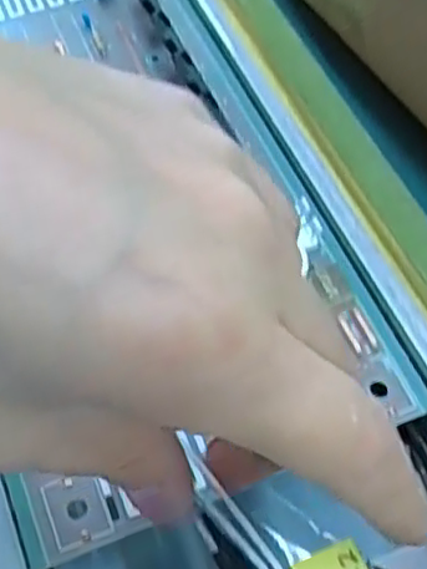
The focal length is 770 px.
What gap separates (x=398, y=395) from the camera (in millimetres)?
250

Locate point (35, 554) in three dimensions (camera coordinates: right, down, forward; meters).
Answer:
(-0.052, 0.079, 0.223)

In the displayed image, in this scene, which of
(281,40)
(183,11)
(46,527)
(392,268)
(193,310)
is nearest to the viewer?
(193,310)

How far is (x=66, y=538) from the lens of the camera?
224mm

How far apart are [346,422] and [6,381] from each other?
5.6 centimetres

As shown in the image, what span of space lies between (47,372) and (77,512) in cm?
12.7

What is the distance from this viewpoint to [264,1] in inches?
12.82

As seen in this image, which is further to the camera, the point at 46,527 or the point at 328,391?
the point at 46,527

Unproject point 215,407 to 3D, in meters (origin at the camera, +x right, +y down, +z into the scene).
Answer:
(0.000, 0.019, 0.117)

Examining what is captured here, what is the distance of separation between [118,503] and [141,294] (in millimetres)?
134

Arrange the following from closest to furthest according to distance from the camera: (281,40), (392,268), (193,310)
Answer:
(193,310) → (392,268) → (281,40)

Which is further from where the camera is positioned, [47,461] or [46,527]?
[46,527]

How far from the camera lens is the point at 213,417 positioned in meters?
0.119

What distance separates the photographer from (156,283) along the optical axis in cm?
11.2

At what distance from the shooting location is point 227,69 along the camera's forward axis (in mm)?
333

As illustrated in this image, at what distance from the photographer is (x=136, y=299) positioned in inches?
4.38

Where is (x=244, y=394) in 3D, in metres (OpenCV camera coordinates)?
(0.005, 0.017, 0.118)

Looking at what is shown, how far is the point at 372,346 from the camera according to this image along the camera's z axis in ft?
0.850

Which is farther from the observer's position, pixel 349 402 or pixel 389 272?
pixel 389 272

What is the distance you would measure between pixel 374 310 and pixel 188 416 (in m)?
0.160

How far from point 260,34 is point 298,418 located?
236 mm

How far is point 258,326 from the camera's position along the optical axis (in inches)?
4.65
